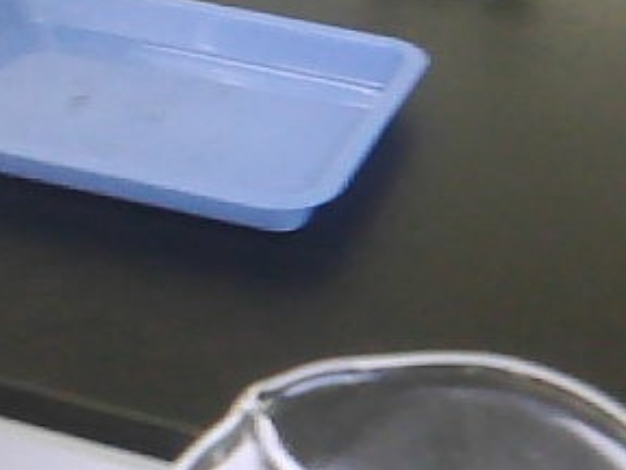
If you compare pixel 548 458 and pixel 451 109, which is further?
pixel 451 109

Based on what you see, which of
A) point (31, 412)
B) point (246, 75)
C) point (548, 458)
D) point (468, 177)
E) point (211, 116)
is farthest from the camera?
point (246, 75)

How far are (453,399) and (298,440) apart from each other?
0.69 inches

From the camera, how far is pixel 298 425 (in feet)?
0.39

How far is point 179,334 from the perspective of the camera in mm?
534

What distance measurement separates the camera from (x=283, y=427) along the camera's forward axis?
0.12 metres

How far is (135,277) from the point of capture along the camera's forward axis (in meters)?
0.57

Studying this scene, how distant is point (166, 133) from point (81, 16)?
186 millimetres

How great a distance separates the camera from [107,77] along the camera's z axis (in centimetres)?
77.9

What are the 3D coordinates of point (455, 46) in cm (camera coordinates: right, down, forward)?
(11.4, -15.1, 86.4)

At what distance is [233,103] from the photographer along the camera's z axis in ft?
2.46

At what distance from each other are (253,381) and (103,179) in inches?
6.89

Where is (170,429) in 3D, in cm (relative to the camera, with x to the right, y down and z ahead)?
(-6.2, 8.6, 48.0)

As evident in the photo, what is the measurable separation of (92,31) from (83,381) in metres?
0.41

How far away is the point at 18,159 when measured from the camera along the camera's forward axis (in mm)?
623

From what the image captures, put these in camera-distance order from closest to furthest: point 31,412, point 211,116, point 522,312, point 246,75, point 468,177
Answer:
point 31,412 < point 522,312 < point 468,177 < point 211,116 < point 246,75

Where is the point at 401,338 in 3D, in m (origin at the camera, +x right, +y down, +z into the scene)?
(0.044, 0.052, 0.533)

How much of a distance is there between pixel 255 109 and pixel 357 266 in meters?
0.20

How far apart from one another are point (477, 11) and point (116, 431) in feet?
1.87

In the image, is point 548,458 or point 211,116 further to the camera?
point 211,116

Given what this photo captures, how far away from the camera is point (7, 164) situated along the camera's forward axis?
0.63 m

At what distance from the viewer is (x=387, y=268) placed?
0.59 m

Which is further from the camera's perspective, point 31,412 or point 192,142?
point 192,142
